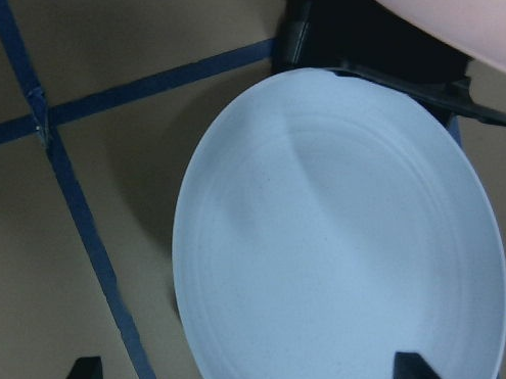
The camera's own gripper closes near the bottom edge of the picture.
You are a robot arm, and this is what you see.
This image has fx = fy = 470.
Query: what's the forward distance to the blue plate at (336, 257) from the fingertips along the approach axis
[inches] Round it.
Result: 4
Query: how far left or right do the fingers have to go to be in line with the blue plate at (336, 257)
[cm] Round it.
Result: 6 right
